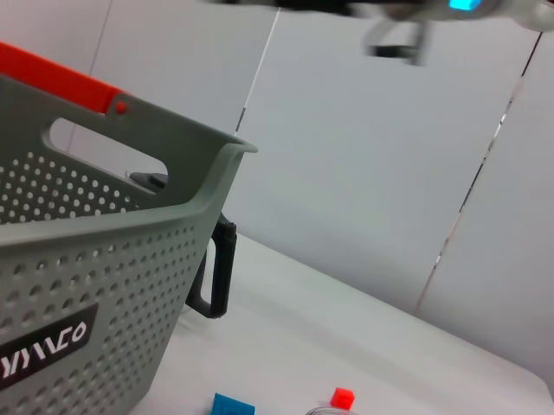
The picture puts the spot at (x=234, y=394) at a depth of 0.422 m.
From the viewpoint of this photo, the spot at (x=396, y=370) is 0.603 m away.
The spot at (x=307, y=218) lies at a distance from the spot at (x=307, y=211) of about 0.012 m.
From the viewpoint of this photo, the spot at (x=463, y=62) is 0.813 m away.
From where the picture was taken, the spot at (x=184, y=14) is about 0.663 m away.
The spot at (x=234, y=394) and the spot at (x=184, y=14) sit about 0.467 m from each other.
